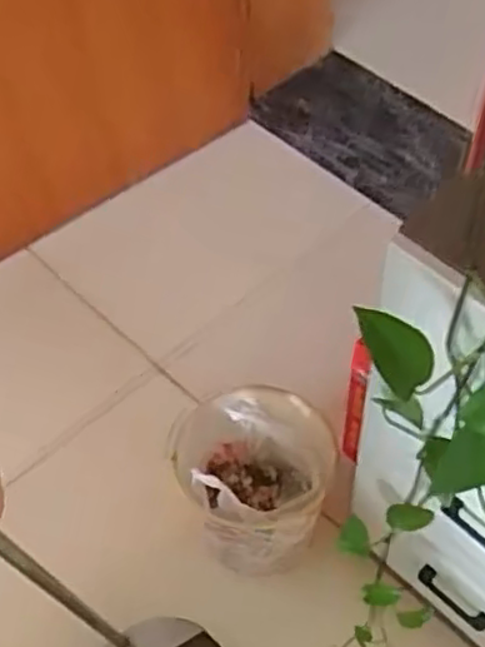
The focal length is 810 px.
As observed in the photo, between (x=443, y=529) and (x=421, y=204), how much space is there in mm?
900

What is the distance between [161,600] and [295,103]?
1.043 metres

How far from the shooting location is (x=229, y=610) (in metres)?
1.084

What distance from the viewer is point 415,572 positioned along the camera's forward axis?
3.456 ft

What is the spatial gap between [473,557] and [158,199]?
1223 mm

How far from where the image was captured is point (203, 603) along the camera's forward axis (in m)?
1.088

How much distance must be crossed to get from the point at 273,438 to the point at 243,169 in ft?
2.616

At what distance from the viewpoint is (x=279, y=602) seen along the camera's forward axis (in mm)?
1086

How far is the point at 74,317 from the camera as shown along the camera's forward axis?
60.63 inches

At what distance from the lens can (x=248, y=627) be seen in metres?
1.077

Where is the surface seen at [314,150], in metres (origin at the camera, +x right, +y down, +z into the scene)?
(0.144, -0.330, 1.705)

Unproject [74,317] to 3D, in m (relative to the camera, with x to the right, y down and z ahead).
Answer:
(-0.312, -0.004, 1.540)

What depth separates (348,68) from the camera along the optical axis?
172.4 cm

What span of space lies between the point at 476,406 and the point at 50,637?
0.792 meters

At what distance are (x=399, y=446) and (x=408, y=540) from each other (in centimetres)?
16.5

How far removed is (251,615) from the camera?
3.546ft

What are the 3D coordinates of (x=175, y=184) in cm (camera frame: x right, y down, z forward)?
(-14.7, -29.2, 187.9)

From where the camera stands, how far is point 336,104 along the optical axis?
1714 mm
